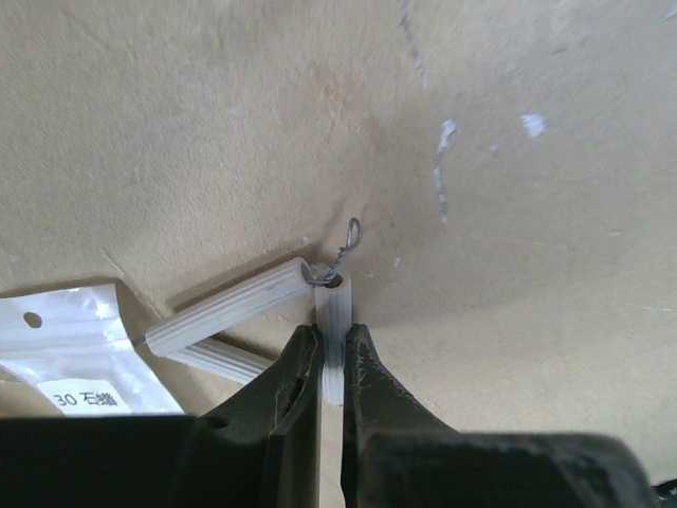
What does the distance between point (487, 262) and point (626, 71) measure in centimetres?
6.1

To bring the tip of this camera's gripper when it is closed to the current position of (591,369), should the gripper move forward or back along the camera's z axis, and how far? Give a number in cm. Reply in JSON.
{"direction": "forward", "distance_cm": 2.2}

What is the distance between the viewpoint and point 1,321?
0.496 feet

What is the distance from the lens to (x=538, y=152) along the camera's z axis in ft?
0.374

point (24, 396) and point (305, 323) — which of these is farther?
point (24, 396)

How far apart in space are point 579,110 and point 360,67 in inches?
2.13

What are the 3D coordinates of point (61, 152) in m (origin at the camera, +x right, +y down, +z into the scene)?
(-0.069, -0.025, 0.116)

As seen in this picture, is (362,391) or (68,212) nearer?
(362,391)

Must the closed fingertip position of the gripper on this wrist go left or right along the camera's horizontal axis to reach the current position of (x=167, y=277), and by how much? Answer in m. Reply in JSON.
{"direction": "left", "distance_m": 0.052}

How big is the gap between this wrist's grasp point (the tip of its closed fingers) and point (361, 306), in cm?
1.2

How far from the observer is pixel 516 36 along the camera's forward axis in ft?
0.318

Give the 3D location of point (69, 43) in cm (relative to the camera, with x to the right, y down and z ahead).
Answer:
(-5.8, -4.5, 10.0)

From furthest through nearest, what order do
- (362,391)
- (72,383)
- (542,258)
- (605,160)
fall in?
1. (72,383)
2. (542,258)
3. (605,160)
4. (362,391)

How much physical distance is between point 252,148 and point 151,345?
0.078 meters

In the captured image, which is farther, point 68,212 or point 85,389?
point 85,389

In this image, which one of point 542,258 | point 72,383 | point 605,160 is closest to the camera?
point 605,160

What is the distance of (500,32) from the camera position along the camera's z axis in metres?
0.097

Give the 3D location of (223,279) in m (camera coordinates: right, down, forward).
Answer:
(-0.035, 0.008, 0.143)

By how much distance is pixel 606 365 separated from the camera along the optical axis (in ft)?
0.551

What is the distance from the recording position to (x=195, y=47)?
100mm

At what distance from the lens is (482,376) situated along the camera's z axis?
172 millimetres

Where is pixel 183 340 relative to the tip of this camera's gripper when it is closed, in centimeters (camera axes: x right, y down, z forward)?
(-5.0, 0.1, 0.1)

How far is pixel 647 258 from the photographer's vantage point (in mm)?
135

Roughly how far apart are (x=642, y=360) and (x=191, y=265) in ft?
0.546

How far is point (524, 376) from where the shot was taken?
17.2 centimetres

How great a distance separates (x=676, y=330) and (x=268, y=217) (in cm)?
14.8

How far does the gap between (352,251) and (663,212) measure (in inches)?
3.54
